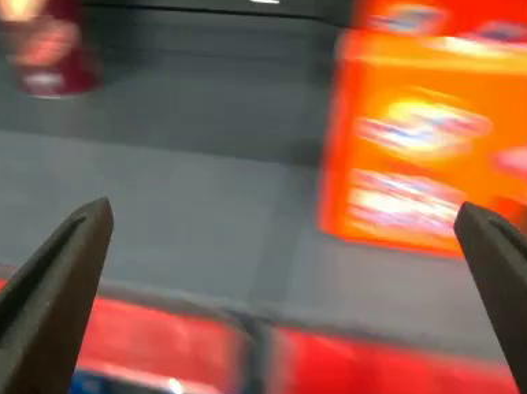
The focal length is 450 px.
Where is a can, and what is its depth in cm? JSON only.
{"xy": [44, 44], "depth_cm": 34.9}
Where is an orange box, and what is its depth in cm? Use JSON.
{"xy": [504, 145], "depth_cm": 18.9}
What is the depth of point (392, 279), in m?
0.219
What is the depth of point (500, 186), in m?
0.202
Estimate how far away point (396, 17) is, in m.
0.329
